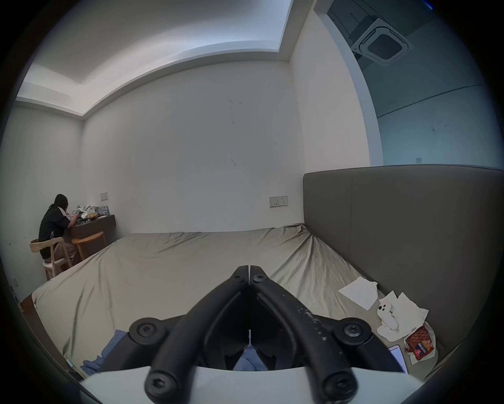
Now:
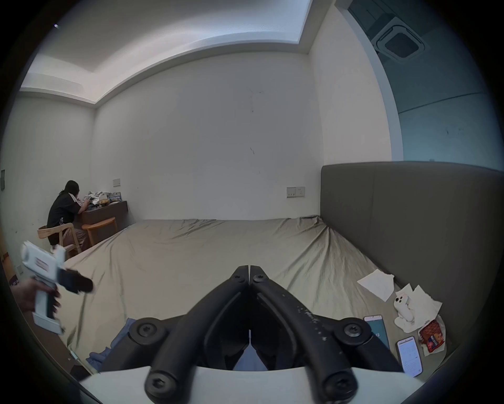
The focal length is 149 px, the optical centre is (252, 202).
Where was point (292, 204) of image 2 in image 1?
[275, 213]
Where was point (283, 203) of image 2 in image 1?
[266, 213]
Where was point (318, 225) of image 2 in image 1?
[301, 233]
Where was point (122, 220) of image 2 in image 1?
[110, 234]
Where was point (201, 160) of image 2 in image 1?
[184, 173]
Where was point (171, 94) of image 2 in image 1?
[155, 107]
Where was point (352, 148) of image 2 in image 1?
[331, 155]
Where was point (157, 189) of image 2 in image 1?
[143, 203]
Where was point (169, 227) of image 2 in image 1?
[155, 240]
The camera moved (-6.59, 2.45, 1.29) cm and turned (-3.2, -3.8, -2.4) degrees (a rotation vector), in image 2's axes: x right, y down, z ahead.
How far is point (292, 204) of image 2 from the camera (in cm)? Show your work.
Match in image 1: (275, 213)
Lens distortion: small
Without the rotation = (275, 213) rotated by (3.2, 3.8, 2.4) degrees = (285, 206)
Disparity in x = 285 - 292 = -7 px, too small to triangulate
Depth by eye ≈ 137.4 cm
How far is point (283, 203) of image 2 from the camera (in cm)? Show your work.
Match in image 1: (266, 213)
Lens distortion: small
Without the rotation = (266, 213) rotated by (3.2, 3.8, 2.4) degrees = (276, 206)
Disparity in x = 276 - 283 = -7 px, too small to triangulate
Depth by eye ≈ 137.7 cm
